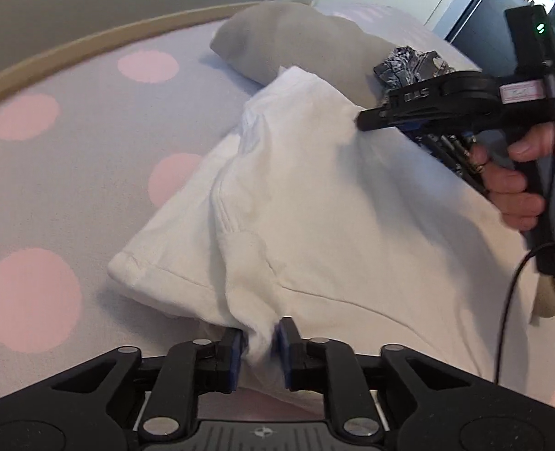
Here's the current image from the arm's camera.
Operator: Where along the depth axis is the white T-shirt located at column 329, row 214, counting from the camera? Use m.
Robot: 0.219 m.
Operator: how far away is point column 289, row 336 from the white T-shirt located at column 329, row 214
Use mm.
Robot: 115 mm.
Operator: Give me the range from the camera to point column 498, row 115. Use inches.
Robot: 7.5 in.
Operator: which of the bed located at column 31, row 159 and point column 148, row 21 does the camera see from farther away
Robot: Point column 148, row 21.
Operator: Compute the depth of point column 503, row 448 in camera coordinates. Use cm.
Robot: 4.3 cm.
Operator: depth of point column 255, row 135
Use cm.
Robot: 23.0 cm.
